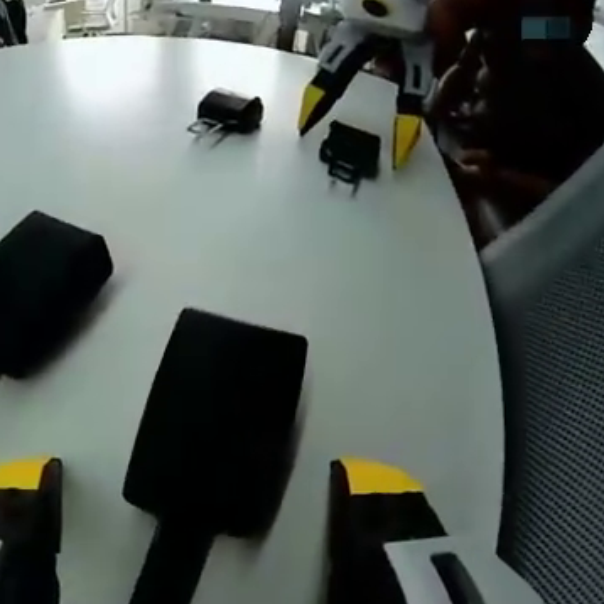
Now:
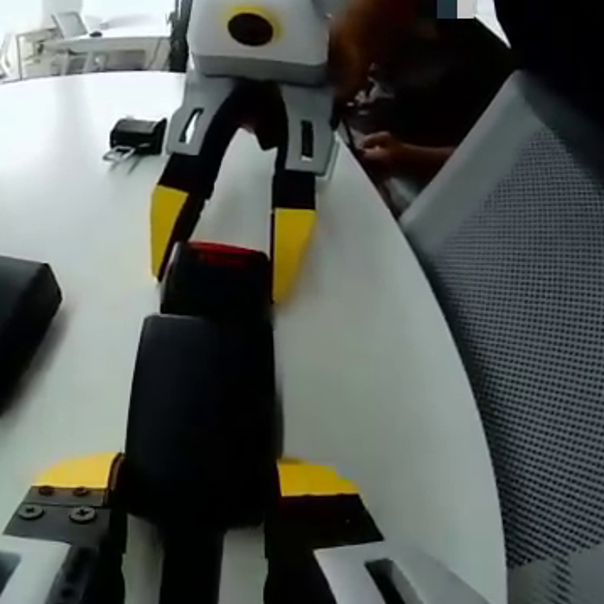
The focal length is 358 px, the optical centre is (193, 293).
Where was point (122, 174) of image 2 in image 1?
[205, 147]
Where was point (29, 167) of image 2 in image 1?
[112, 126]
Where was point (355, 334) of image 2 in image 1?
[406, 371]
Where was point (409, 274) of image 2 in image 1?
[478, 316]
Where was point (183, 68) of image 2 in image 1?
[288, 45]
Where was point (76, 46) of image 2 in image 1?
[184, 8]
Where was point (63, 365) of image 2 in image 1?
[100, 338]
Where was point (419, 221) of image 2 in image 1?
[498, 261]
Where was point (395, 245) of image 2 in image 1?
[471, 280]
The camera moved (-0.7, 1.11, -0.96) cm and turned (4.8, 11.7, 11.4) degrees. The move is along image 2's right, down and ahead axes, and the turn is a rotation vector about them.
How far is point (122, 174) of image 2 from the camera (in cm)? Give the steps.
Match in image 1: (205, 147)
Lens distortion: too large to triangulate
Depth by eye ≈ 28.3 cm
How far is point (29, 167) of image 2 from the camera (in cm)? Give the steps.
Match in image 1: (112, 126)
Lens distortion: too large to triangulate
Depth by eye ≈ 29.5 cm
